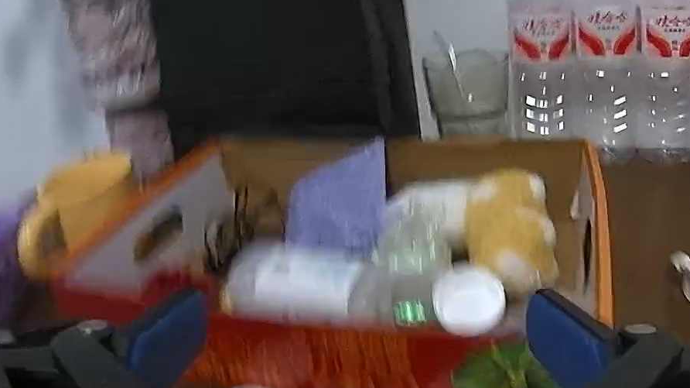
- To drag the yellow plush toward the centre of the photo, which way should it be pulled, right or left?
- left
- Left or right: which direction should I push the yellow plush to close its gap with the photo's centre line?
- left
